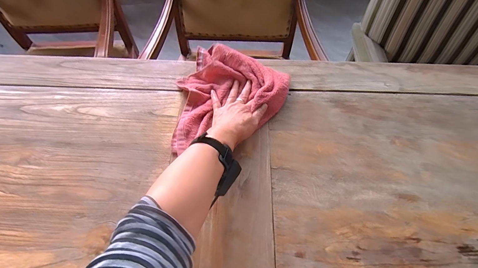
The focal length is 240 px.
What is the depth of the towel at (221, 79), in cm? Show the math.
Edge pixels: (176, 84), (289, 84)
Actual size ≈ 26.6 cm
Apparent size = 289 − 176 = 113 px
Depth = focal length × actual size / apparent size = 240 × 26.6 / 113 = 56.5 cm
